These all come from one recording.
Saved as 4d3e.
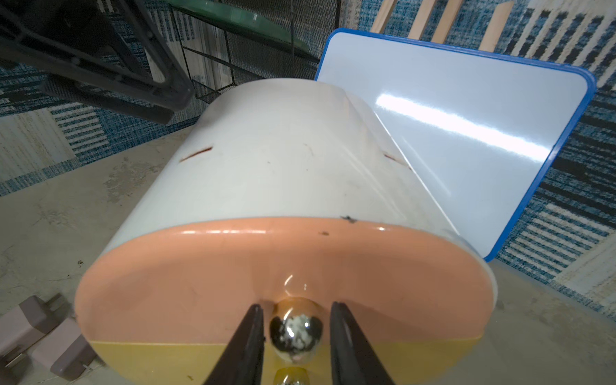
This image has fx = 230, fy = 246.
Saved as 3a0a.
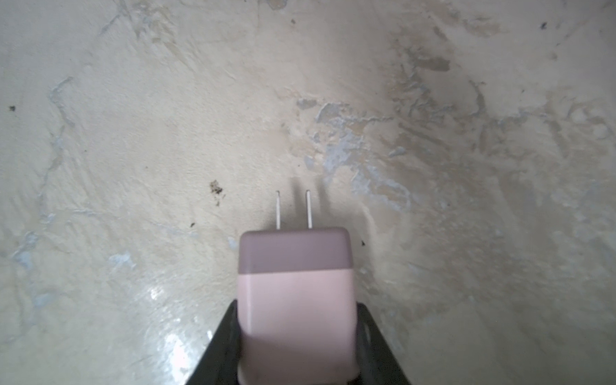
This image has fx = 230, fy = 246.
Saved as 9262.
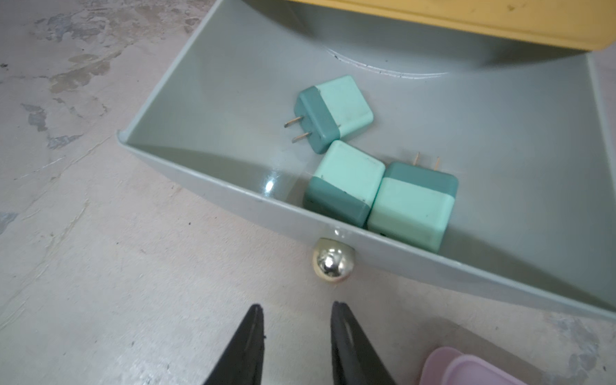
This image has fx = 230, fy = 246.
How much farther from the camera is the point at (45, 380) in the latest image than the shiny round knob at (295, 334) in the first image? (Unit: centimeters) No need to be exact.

5 cm

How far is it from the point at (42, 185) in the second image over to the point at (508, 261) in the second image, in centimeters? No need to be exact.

23 cm

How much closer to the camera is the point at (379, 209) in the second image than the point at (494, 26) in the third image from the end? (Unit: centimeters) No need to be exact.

15 cm

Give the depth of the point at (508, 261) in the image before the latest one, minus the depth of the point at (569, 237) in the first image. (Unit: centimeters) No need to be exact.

-25 cm

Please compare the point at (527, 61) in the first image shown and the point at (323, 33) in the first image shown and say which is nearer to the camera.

the point at (527, 61) in the first image shown

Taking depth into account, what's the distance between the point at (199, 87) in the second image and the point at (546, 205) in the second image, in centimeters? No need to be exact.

19 cm

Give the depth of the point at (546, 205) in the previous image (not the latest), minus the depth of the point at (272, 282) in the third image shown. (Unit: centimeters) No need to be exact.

-5 cm

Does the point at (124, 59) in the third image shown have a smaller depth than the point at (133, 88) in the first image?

no

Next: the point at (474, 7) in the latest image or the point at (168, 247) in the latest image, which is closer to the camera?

the point at (474, 7) in the latest image

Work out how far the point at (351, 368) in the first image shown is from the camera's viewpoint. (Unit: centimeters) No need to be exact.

7 cm

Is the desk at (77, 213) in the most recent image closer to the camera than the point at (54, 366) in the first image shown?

yes

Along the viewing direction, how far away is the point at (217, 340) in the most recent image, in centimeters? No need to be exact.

16 cm

